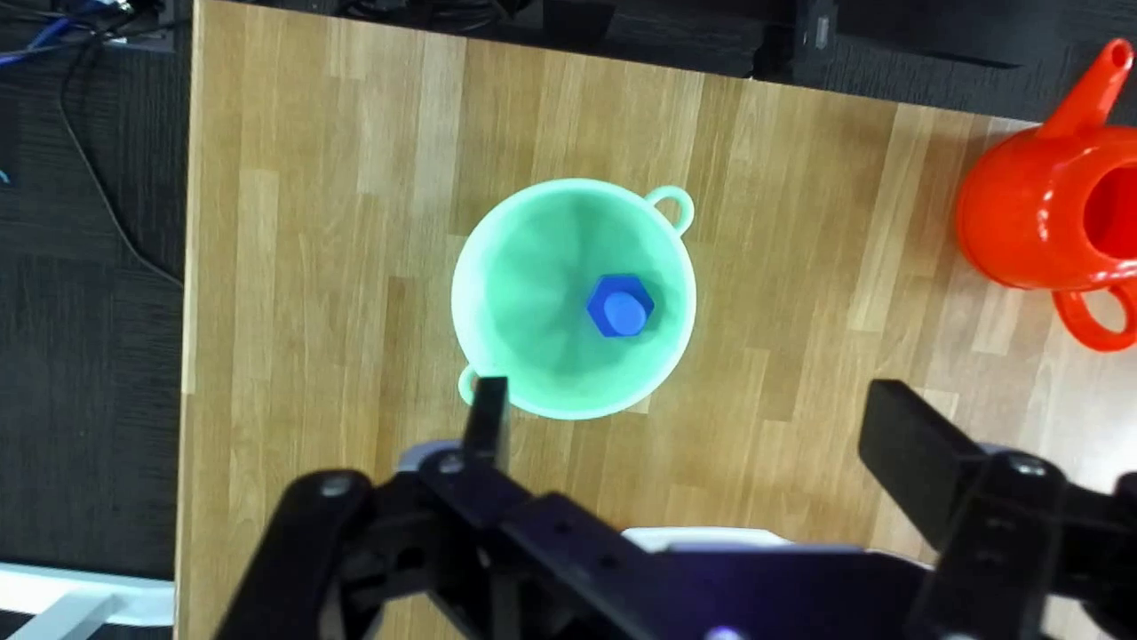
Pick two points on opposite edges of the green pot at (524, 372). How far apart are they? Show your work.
Real span ~ 15.7 cm
Edge pixels: (451, 300), (695, 300)
Span in pixels = 695 - 451 = 244 px
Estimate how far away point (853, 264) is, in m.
0.469
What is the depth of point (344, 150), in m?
0.449
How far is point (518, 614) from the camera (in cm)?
9.9
